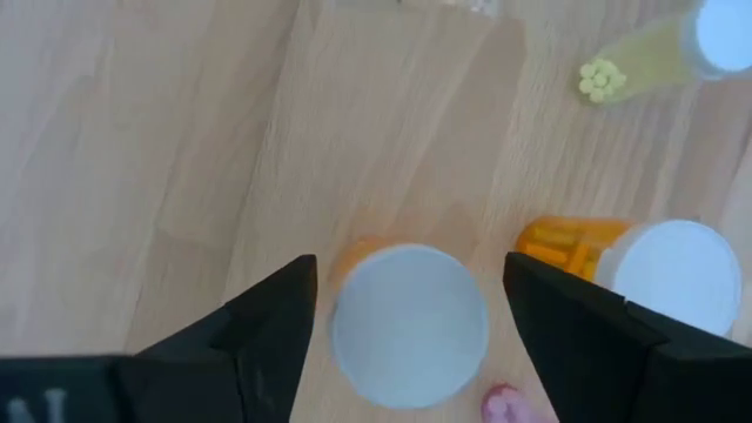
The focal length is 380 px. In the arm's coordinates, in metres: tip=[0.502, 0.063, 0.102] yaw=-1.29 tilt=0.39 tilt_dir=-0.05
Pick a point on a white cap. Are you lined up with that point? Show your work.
White cap: pixel (409, 323)
Going straight down, the gripper lands at: (411, 274)
Offset right in the image ≈ -0.002 m
Offset up in the image ≈ -0.012 m
Image right, in the arm's axes = (cos(yaw), sin(yaw)) = (cos(-1.29), sin(-1.29)) = (0.277, -0.961)
Image up, in the arm's axes = (-sin(yaw), cos(yaw)) = (0.961, 0.277)
Move = offset right × image right + offset up × image up = -0.002 × (0.277, -0.961) + (-0.012) × (0.961, 0.277) = (-0.012, -0.001) m
New position = tip + move = (0.502, 0.063) + (-0.012, -0.001) = (0.490, 0.062) m
Distance to move = √((-0.012)² + (-0.001)²) = 0.012 m
Lined up (within 0.02 m)? 0.012 < 0.02, so yes
